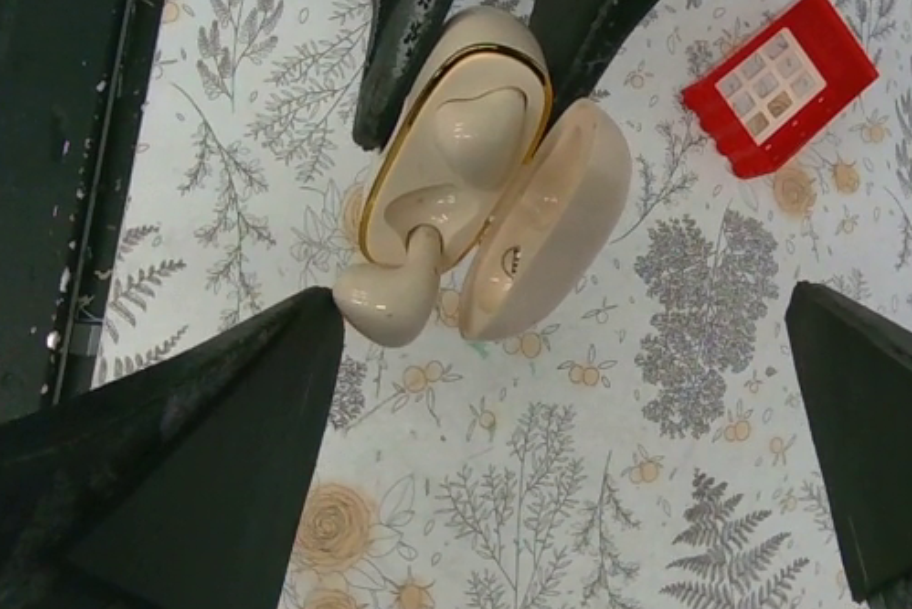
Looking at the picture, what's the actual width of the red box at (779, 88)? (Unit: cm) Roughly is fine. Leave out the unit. 7
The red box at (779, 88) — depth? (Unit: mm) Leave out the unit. 472
